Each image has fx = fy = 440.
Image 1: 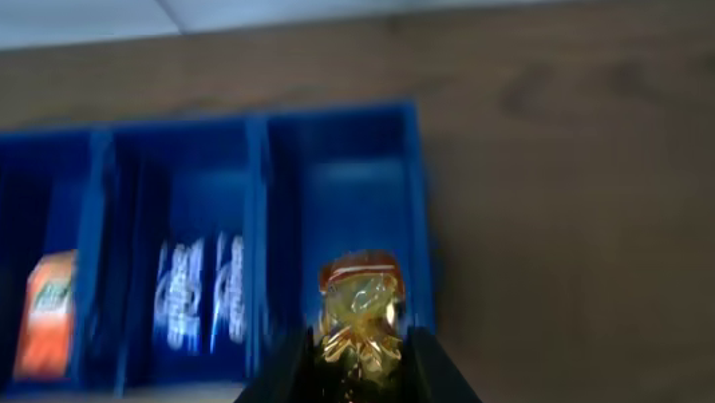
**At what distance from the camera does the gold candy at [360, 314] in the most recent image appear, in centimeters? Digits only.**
8.7

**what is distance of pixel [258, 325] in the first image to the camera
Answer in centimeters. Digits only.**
24.1

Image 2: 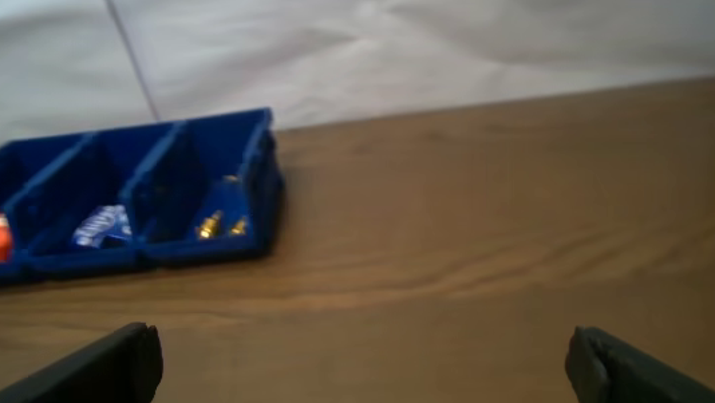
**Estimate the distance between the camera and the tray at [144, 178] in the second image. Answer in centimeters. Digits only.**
37.2

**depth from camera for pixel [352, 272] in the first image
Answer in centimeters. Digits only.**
9.1

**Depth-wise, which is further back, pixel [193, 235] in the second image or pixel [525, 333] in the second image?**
pixel [193, 235] in the second image

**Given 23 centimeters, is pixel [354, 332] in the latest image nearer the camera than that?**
No

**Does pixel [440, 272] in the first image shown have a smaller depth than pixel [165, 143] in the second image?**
Yes

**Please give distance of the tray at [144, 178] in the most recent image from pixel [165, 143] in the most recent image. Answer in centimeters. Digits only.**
5.6

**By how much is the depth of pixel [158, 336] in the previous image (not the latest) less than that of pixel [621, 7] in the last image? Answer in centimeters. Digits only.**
21.9

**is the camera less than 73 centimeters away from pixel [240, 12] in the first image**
Yes

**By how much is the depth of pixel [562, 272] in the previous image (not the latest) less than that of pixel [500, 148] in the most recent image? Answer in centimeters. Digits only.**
18.0

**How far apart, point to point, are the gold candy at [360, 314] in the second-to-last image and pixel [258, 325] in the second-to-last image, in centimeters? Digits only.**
16.9

